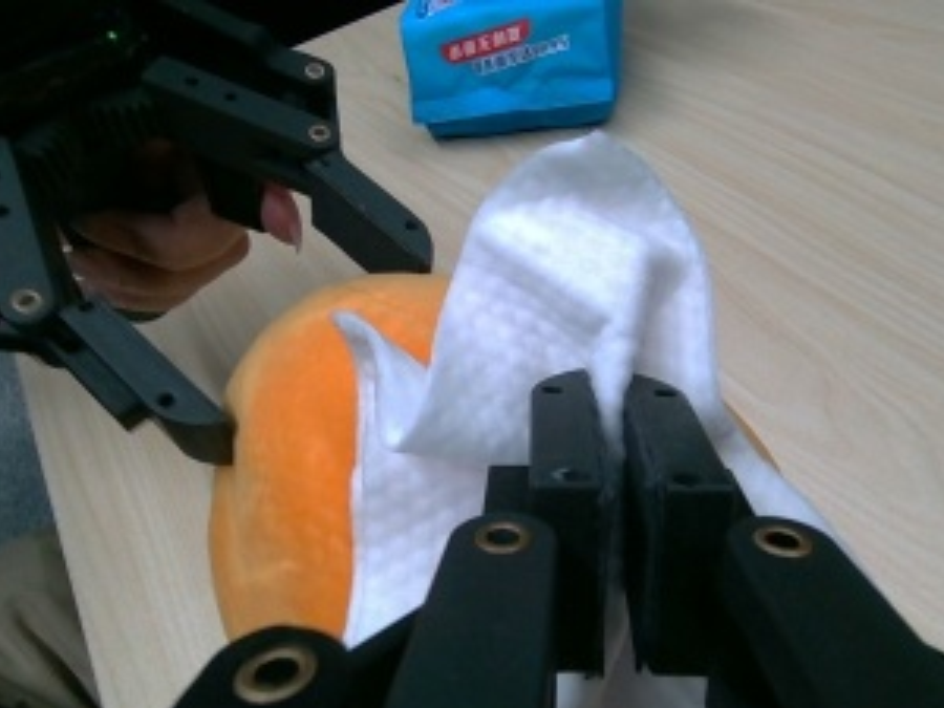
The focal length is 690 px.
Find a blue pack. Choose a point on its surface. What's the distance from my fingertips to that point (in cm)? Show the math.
Where the fingertips would meet: at (588, 417), depth ≈ 11.2 cm
Blue pack: at (508, 61), depth ≈ 35.1 cm
Ahead = object depth - fingertip depth = 35.1 - 11.2 = 23.9 cm
Right of the fingertips ≈ -2.2 cm
Down from the fingertips ≈ -16.9 cm
Straight-line distance = sqrt(ahead^2 + right^2 + down^2) = sqrt(23.9^2 + (-2.2)^2 + (-16.9)^2) = 29.4 cm
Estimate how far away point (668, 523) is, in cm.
7.3
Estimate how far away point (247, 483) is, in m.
0.13
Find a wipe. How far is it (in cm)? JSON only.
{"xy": [577, 294], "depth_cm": 12.5}
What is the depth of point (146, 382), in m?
0.13
